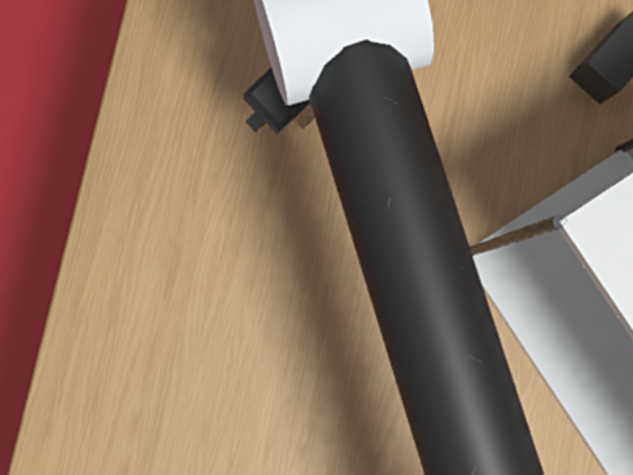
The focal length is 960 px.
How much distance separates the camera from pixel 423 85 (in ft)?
2.87

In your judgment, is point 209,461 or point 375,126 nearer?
point 375,126

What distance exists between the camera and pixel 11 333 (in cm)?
149.1

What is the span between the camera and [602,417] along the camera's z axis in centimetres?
84.6

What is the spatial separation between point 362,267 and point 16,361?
1111 millimetres

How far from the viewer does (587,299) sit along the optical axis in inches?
33.64

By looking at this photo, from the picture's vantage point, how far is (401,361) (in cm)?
48.7

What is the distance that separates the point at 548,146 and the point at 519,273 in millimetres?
121

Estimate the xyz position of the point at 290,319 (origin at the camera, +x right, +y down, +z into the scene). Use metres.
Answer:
(-0.023, 0.072, 0.853)

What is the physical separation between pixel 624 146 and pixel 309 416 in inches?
14.40

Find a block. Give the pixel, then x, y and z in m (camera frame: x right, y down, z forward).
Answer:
(617, 57), at (0.260, -0.155, 0.832)

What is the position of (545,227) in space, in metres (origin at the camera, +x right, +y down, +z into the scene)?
(0.137, -0.006, 0.580)

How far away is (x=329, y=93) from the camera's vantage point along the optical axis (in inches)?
19.74

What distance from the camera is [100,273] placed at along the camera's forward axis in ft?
2.78

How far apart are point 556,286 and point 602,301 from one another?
1.66 inches

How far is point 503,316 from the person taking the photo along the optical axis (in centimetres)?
85.0
